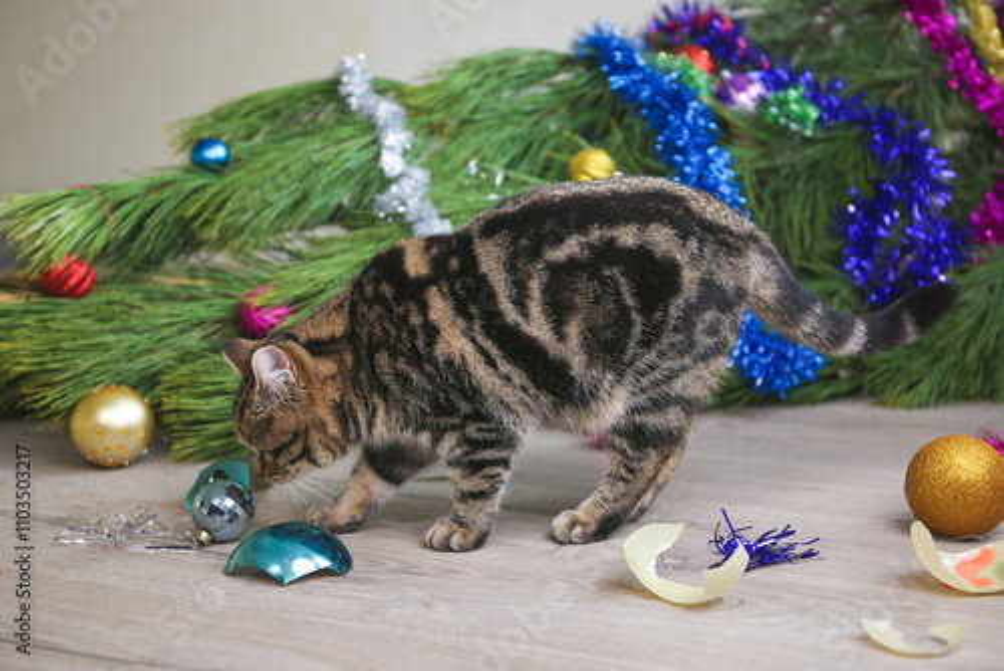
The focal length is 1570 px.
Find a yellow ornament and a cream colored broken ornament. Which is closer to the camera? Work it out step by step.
Yellow ornament: at (111, 426), depth: about 116.7 cm
Cream colored broken ornament: at (673, 589), depth: about 92.7 cm
Compare the depths: 92.7 < 116.7
Answer: cream colored broken ornament
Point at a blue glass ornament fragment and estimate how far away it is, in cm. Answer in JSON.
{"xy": [290, 551], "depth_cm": 96.4}
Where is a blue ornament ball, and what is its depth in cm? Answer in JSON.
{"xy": [221, 511], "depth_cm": 102.1}
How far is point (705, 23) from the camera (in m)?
1.352
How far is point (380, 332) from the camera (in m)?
1.033
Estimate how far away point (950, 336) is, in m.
1.284
